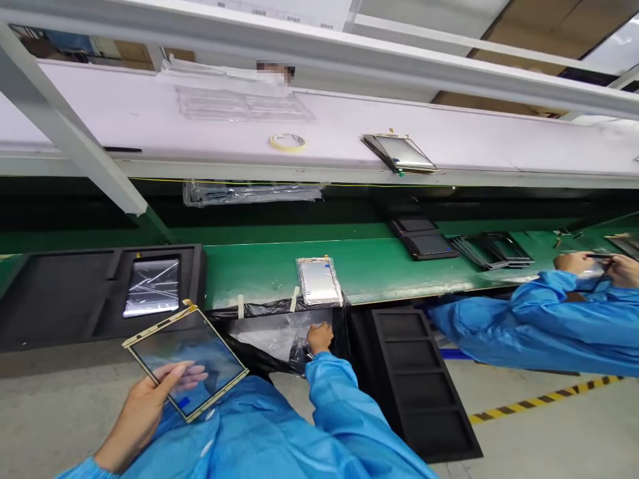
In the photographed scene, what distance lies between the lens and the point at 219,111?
50.9 centimetres

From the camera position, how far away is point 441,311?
1.250 m

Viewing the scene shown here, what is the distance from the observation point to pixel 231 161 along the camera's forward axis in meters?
0.415

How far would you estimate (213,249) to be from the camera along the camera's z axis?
0.761 metres

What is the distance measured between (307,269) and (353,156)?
51.9cm

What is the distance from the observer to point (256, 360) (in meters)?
0.746

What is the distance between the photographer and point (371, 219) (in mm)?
1544

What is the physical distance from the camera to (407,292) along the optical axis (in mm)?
864

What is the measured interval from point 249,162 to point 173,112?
0.265m

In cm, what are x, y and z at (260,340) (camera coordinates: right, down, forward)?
(-25.5, 57.4, 87.9)

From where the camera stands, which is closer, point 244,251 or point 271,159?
point 271,159

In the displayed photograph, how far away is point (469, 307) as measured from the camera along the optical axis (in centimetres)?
118.2

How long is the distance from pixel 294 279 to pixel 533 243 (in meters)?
1.404

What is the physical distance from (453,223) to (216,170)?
1.235 meters

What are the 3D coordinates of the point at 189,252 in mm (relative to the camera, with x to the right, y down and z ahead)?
(-392, 55, 579)

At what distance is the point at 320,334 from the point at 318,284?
207mm

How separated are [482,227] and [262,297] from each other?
4.202 ft

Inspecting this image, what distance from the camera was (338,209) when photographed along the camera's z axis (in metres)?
1.432

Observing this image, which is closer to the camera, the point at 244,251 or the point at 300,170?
the point at 300,170

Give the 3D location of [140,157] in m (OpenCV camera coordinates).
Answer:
(-0.347, -0.211, 0.352)
